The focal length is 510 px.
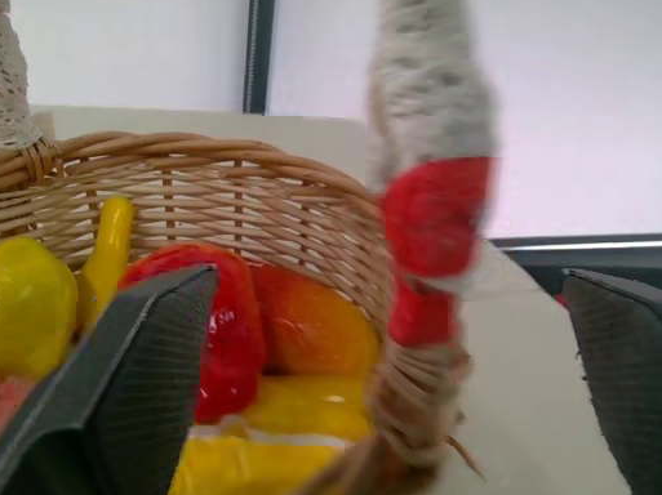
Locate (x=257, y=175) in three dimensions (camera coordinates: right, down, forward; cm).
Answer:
(-3.7, -3.6, 25.7)

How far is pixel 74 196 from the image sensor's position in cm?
25.0

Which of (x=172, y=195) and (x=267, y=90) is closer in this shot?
(x=172, y=195)

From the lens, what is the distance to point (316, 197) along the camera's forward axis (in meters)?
0.251

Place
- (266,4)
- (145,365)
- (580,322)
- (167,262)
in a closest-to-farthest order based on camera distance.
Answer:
1. (145,365)
2. (580,322)
3. (167,262)
4. (266,4)

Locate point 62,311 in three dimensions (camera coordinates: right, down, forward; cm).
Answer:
(-11.6, 2.8, 22.0)

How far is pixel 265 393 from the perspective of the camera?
0.207 meters

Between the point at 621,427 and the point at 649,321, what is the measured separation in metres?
0.020

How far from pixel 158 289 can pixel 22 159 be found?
192mm

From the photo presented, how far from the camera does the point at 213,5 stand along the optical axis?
0.791 metres

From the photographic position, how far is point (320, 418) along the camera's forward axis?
19.9 centimetres

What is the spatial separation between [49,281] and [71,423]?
18.5 centimetres

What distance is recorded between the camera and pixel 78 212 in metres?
0.253

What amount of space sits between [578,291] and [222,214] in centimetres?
19.9

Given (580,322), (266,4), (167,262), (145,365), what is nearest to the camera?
(145,365)

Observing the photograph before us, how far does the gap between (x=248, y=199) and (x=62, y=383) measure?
8.06 inches

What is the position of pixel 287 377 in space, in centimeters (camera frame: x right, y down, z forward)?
(-1.9, 5.6, 21.8)

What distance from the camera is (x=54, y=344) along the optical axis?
0.215 metres

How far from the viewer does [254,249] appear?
10.50 inches

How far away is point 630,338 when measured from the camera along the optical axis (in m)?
0.078

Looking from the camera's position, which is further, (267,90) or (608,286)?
(267,90)

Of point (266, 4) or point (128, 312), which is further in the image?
point (266, 4)

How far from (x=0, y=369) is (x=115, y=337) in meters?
0.172
